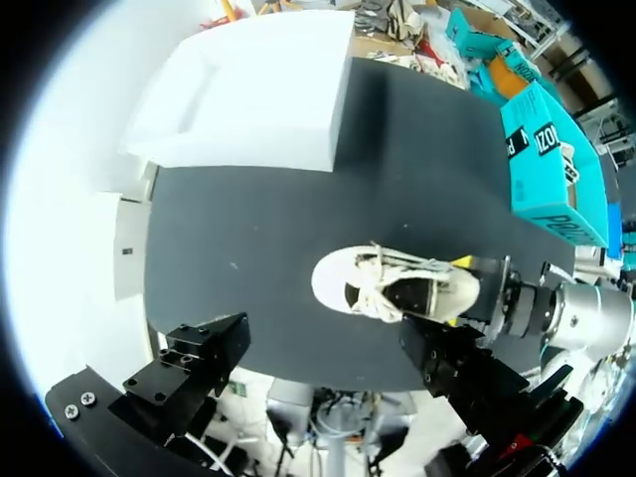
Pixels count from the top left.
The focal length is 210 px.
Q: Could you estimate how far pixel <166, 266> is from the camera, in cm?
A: I'd estimate 35.0 cm.
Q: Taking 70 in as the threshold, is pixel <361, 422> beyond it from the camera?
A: No.
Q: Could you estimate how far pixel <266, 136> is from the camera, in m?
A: 0.209 m or so.
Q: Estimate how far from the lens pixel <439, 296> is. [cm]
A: Roughly 30.1 cm.
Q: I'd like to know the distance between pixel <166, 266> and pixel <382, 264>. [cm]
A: approx 41.5 cm
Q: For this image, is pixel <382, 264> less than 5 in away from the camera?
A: No.
